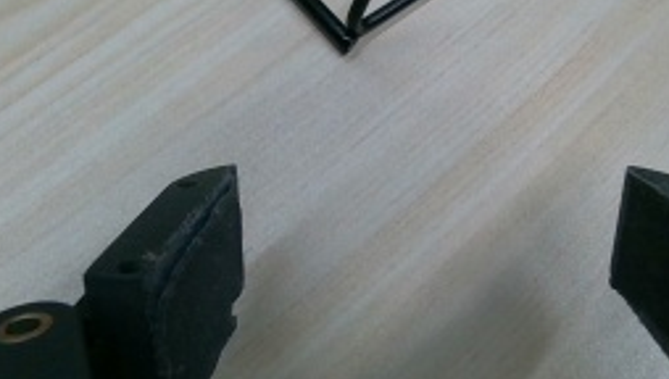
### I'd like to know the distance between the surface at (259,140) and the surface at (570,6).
3.4 inches.

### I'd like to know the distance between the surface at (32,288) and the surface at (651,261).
4.5 inches.

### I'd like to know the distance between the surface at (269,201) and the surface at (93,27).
2.4 inches.

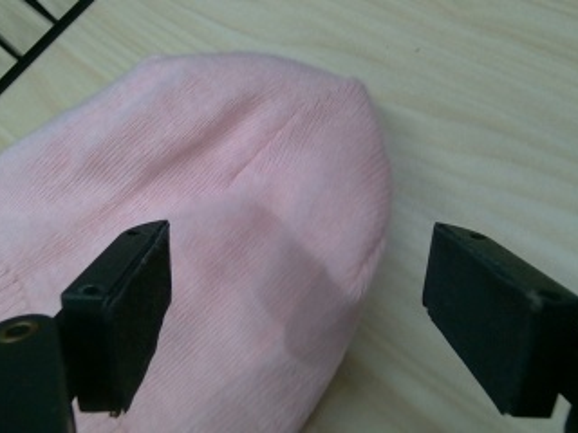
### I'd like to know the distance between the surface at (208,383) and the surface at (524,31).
8.1 inches.

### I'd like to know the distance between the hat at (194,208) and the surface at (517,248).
5.2 inches.

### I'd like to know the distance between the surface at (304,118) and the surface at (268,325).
3.3 inches.

